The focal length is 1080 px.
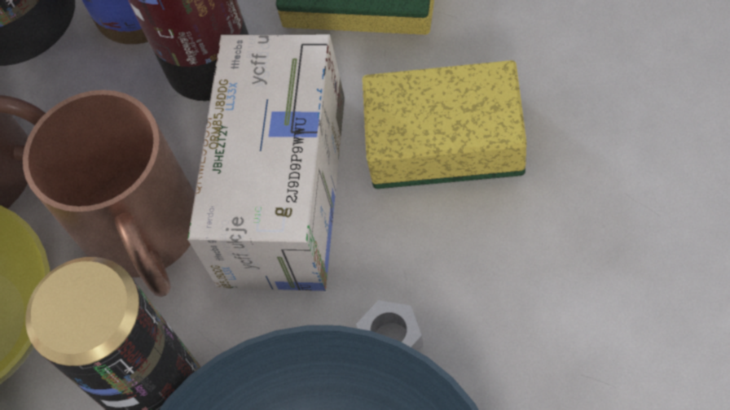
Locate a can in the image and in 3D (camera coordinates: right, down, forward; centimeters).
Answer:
(107, 335), at (-11.5, 5.8, 48.3)

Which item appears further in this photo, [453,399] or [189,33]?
[189,33]

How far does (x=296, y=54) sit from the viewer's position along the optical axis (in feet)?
2.031

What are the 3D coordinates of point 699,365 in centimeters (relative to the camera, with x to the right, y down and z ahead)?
(18.0, 8.7, 58.3)

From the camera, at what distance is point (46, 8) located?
705mm

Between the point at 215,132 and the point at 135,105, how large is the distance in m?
0.046

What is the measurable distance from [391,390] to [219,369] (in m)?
0.090

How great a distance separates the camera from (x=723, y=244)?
24.13 inches

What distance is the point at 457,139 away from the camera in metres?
0.619

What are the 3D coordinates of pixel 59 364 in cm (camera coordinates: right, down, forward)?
(-13.7, 7.1, 48.5)

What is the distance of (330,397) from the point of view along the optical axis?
1.899 feet

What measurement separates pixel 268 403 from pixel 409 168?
15.9cm

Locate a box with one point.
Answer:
(270, 163)

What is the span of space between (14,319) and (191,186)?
0.424 ft

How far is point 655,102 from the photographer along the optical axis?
659mm

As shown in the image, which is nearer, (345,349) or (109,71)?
(345,349)

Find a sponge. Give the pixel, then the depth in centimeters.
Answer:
(444,124), 62.4 centimeters

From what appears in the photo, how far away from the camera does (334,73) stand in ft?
2.107

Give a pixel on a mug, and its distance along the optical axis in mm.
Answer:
[100,167], 658 mm

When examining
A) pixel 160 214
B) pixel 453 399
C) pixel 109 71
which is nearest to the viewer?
pixel 453 399

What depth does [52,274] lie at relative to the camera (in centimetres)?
50.0
